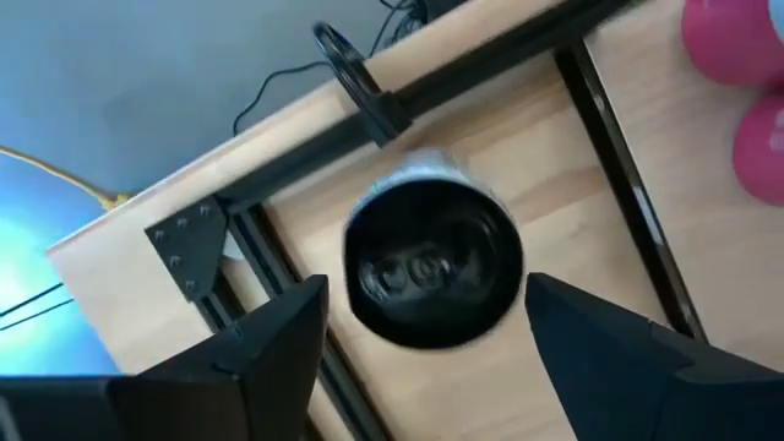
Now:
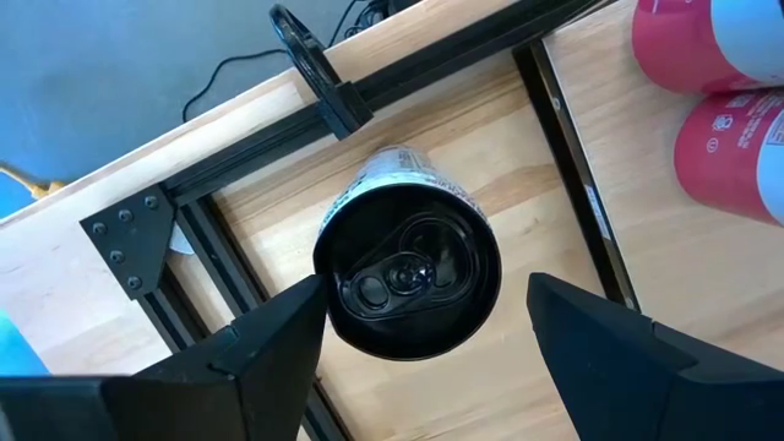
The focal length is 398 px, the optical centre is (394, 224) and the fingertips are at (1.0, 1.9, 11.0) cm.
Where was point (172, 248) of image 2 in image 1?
[225, 253]
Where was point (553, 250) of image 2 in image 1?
[600, 255]
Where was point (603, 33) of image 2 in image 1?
[649, 29]
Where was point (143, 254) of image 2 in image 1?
[199, 259]
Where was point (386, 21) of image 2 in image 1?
[424, 29]
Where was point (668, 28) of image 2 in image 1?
[720, 21]
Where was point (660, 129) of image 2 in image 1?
[716, 127]
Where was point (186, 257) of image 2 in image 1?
[238, 263]
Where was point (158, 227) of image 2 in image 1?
[212, 234]
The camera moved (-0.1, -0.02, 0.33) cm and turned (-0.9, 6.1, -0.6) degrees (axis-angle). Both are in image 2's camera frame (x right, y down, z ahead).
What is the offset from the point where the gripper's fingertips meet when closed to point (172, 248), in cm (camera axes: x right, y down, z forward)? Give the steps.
Same point in image 1: (225, 253)
Lens distortion: small
Without the rotation = (225, 253) rotated by (0.9, -6.1, 0.6) degrees = (172, 246)
Disparity in y = 246 - 248 = -2 px, too small to triangulate
Estimated depth ≈ 25.0 cm
Right of the camera ≈ -14.1 cm
Down from the camera ≈ 1.5 cm
From the fingertips = (right, down, depth) - fingertips = (-14.1, 1.5, 25.0) - (1.0, 1.9, 11.0) = (-15.1, -0.4, 14.0) cm
Would the fingertips close on that exact spot? no
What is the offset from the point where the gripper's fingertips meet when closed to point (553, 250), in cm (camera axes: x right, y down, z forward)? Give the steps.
Same point in image 1: (600, 255)
Lens distortion: small
Without the rotation = (600, 255) rotated by (0.9, -6.1, 0.6) degrees = (548, 249)
Disparity in x = 548 - 553 = -5 px, too small to triangulate
Estimated depth ≈ 27.0 cm
Right of the camera = (x - centre x) · depth / focal length = (553 - 394) · 27.0 / 398 = 10.8 cm
Down from the camera = (y - centre y) · depth / focal length = (250 - 224) · 27.0 / 398 = 1.8 cm
From the fingertips = (right, down, depth) - fingertips = (10.8, 1.8, 27.0) - (1.0, 1.9, 11.0) = (9.8, -0.1, 16.0) cm
Would the fingertips close on that exact spot? no
